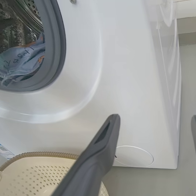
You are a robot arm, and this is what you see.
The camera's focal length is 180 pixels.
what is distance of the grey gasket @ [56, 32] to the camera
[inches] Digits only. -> 11.3
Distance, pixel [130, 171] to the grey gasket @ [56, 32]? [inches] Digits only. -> 15.5
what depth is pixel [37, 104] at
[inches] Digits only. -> 17.3
